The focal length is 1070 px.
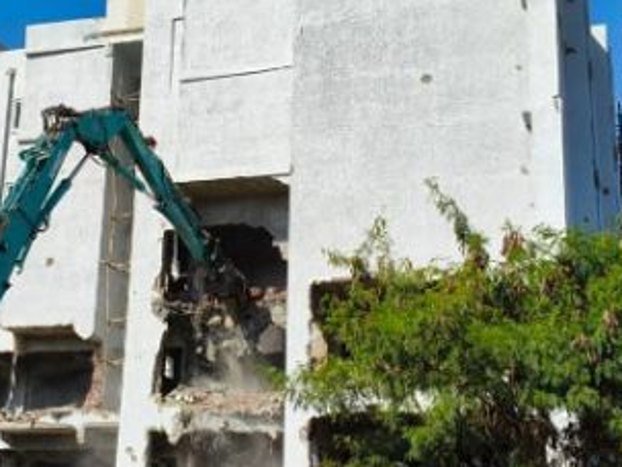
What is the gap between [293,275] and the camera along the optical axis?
2595 cm

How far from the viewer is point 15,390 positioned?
3080 centimetres

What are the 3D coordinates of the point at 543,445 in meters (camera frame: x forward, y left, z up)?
(16.55, -3.53, -3.23)

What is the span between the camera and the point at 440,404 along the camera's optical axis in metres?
16.0

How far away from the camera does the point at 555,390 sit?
15622 mm

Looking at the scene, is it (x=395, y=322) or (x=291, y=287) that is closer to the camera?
(x=395, y=322)

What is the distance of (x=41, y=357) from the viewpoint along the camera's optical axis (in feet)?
104

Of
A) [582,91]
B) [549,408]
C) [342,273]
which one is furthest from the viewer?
[582,91]

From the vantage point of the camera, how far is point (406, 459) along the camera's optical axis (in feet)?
59.9

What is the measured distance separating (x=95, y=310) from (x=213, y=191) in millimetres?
4805

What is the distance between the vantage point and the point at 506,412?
16162 millimetres

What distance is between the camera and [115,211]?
31306 millimetres

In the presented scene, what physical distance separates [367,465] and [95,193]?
1559 cm

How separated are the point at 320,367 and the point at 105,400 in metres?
12.7

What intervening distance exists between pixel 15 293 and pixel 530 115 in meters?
15.1

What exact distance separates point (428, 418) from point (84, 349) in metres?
16.5

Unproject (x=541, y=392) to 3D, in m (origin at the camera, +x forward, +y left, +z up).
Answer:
(15.47, -3.26, -2.26)

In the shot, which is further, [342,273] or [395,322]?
[342,273]

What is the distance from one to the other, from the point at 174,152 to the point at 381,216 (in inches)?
247

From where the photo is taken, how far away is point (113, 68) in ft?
106

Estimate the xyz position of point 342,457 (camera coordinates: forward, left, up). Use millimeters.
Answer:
(23690, -693, -4961)

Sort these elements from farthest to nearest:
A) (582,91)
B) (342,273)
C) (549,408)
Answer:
(582,91) → (342,273) → (549,408)
